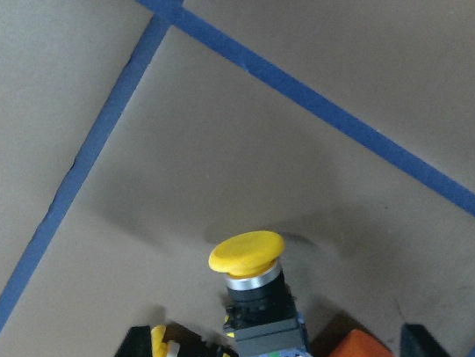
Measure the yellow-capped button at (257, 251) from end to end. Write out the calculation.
Real span ≈ 3.8 cm
Edges: (209, 264), (284, 245)
Span in pixels = √((284 - 209)² + (264 - 245)²) = 77 px
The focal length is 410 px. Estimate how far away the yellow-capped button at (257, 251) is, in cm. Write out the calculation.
Distance = focal length × real span / span in pixels = 410 × 3.8 / 77 = 20.2 cm
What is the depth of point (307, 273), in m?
0.224
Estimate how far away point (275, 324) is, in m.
0.198
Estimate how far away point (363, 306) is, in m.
0.226
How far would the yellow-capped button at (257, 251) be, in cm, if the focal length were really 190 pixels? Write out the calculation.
Distance = focal length × real span / span in pixels = 190 × 3.8 / 77 = 9.4 cm
